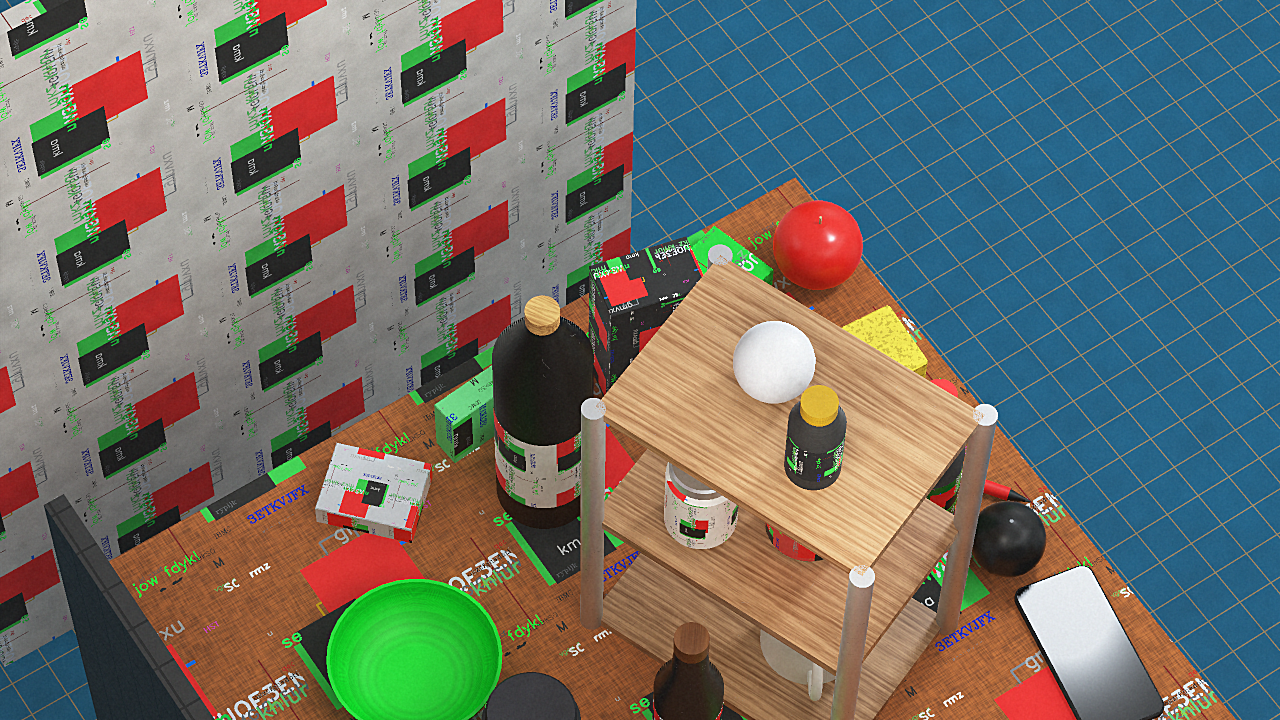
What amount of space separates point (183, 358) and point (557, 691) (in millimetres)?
751

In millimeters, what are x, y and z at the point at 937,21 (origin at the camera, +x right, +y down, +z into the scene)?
(355, -404, 4626)

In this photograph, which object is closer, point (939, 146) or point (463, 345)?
point (463, 345)

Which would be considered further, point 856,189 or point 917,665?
point 856,189

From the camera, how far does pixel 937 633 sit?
11.352 feet

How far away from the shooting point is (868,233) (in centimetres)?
447.4

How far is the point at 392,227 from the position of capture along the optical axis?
3.944 meters

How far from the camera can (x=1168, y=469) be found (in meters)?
4.322

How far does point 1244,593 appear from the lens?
4.245 meters

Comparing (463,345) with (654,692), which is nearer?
(654,692)

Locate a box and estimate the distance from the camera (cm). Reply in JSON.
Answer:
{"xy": [466, 417], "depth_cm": 349.4}

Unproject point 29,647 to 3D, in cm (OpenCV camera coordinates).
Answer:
(-65.8, 31.0, 417.7)

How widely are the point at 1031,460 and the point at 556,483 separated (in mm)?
1018

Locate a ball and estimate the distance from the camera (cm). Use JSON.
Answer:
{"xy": [1009, 539], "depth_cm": 344.4}

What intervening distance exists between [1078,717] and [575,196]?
969 millimetres

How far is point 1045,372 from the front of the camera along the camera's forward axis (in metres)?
4.383

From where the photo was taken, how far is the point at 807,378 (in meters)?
3.111

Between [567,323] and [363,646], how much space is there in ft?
1.189

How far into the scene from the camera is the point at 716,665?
3.438 m
